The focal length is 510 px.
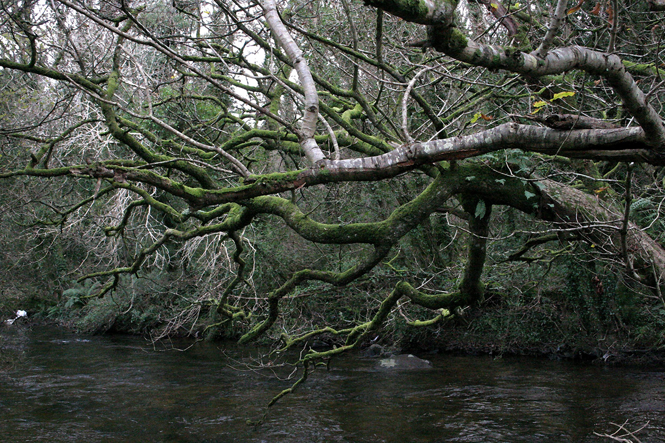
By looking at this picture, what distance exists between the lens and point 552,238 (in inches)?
258

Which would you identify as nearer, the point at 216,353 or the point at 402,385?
the point at 402,385

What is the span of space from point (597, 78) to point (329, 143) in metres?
4.31

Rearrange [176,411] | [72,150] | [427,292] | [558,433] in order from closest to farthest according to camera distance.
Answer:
[558,433] < [176,411] < [72,150] < [427,292]

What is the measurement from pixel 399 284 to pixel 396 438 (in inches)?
97.5

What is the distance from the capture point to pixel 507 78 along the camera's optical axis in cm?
718

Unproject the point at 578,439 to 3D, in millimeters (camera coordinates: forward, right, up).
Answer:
(7027, 3403, -3023)

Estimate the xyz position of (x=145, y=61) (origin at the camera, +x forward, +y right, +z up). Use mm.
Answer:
(11562, -4265, 3652)

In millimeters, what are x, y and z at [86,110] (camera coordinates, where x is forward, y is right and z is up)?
(10125, -4903, 2221)

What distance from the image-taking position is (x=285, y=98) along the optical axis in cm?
1333

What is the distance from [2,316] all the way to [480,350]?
13816 mm

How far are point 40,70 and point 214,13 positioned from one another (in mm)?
4484

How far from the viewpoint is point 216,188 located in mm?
5910

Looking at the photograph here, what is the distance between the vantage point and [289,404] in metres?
9.30

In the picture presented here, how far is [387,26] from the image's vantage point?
10.6 meters

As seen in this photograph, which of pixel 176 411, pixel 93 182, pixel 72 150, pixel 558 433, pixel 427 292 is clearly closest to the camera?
pixel 558 433

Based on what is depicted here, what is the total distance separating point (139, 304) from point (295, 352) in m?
7.36

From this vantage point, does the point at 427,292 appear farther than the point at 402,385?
Yes

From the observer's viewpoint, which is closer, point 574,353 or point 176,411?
point 176,411

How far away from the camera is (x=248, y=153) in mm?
9352

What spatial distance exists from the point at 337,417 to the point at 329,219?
576 cm

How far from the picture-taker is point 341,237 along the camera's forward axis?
5.54 meters

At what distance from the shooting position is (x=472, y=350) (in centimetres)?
1350
